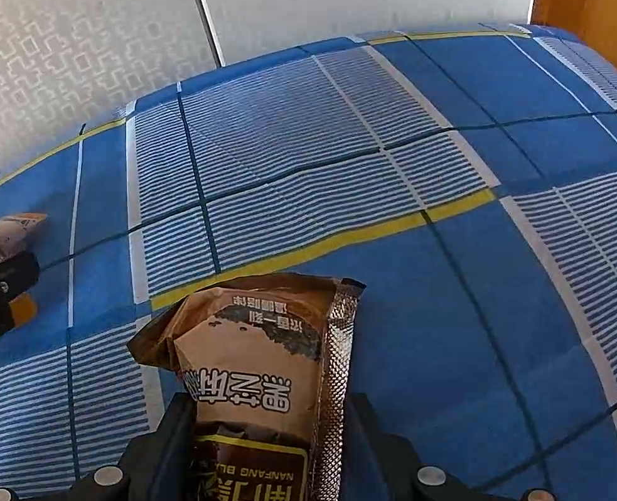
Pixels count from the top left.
1. how far between the point at [7, 79] and the point at [221, 324]
(Unit: inches) No need to be exact. Return JSON.
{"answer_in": 12}
2. I'd like to know which is nearer the camera: the point at [418, 125] or the point at [221, 324]. Return JSON.
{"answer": "point at [221, 324]"}
3. Which is farther from the spot the photo was taken from, the point at [155, 167] or the point at [56, 295]? Return JSON.
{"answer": "point at [155, 167]"}
4. Need to know the nearer one: the point at [7, 79] or the point at [407, 494]. Return JSON.
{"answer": "point at [407, 494]"}
5. Range to the point at [171, 132]? (Unit: inches) No need to be exact. Return JSON.
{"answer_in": 9}
